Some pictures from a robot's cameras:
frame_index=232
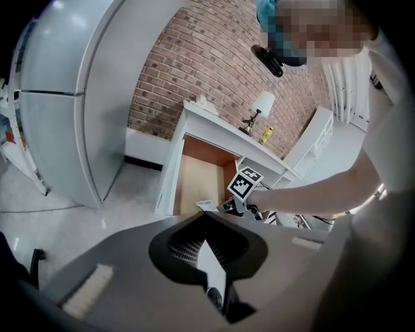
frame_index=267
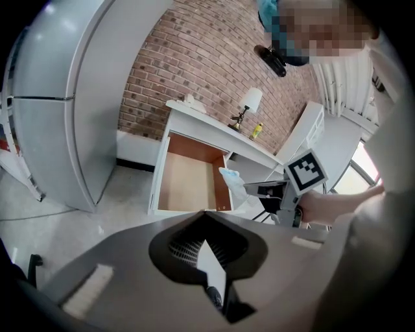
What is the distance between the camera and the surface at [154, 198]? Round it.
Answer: The surface at [154, 198] sits about 24 centimeters away.
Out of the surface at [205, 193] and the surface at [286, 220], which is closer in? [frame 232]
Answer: Looks like the surface at [205, 193].
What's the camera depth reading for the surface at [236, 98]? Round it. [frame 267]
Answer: 83 centimeters.
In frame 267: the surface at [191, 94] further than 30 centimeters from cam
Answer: Yes
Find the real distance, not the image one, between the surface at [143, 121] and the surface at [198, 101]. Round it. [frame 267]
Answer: About 49 centimeters, straight-line.
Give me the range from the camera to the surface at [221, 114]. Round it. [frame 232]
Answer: Looks like 84 centimeters.
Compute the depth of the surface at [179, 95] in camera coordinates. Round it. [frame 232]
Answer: Approximately 67 centimeters.
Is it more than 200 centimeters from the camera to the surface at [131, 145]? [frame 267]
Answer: No
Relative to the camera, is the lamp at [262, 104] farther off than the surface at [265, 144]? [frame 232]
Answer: No
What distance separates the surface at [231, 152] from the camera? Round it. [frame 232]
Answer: About 44 centimeters from the camera.
